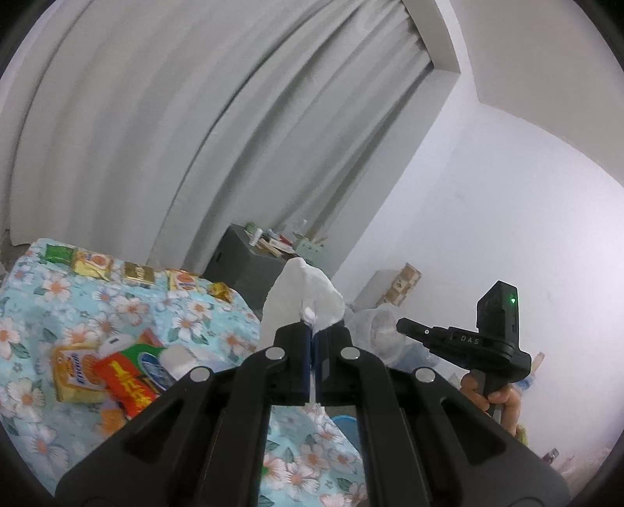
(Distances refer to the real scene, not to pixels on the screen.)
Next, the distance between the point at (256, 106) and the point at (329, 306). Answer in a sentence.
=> The distance is about 1121 millimetres.
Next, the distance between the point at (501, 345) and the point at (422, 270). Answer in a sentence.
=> The distance is about 1792 millimetres.
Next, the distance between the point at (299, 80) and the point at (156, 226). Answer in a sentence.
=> The distance is about 1012 millimetres.
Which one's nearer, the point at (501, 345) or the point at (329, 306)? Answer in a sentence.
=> The point at (329, 306) is the nearer one.
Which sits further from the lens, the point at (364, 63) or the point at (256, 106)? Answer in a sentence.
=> The point at (364, 63) is further away.
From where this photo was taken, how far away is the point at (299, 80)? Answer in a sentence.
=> The depth is 1007 millimetres.
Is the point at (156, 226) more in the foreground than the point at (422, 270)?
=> Yes
